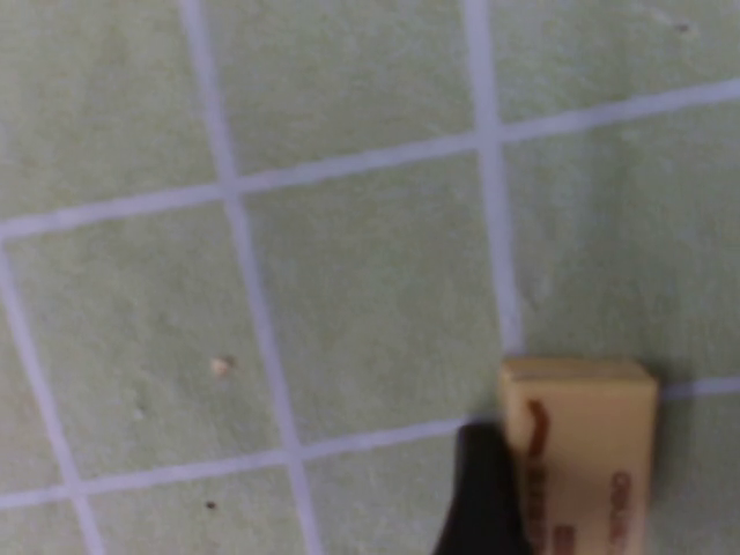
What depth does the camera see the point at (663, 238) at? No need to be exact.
0.11m
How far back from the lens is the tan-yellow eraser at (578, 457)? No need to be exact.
0.10m
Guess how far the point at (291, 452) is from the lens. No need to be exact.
0.12m
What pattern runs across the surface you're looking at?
It has a grid of pale crossing lines.
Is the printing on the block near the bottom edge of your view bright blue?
No, it's reddish-brown.
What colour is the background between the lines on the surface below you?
It is a dull greyish green.
